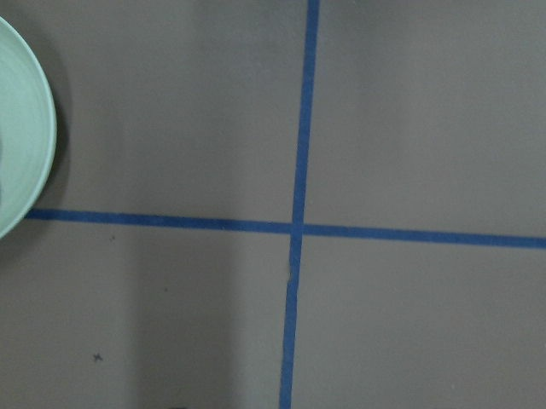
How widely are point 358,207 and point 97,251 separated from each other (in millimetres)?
232

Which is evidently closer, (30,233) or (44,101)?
(44,101)

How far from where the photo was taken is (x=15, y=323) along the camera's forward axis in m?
0.348

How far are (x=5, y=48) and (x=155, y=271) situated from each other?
8.85 inches

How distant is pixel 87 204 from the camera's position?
1.136 feet

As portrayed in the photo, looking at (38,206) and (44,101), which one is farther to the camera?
(38,206)

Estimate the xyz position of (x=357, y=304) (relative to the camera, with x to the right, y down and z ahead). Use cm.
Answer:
(7.3, 8.8, 34.4)

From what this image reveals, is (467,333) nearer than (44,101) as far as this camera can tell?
No

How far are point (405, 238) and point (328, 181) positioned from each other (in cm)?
8.3

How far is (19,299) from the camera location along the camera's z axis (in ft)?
1.141

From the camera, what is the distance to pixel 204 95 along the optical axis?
0.344m

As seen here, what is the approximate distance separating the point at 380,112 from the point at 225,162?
0.462 ft

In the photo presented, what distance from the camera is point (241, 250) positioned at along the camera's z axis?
1.131 feet

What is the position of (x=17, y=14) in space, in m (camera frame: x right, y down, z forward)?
(-0.226, -0.167, 0.345)

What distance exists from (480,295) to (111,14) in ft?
1.326

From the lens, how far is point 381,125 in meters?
0.342

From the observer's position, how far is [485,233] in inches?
13.44

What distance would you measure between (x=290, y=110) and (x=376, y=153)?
0.275ft

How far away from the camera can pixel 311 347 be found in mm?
345

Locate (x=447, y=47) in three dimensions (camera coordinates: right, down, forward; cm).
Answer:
(15.0, -13.5, 34.1)

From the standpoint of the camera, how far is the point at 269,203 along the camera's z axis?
34.4 centimetres
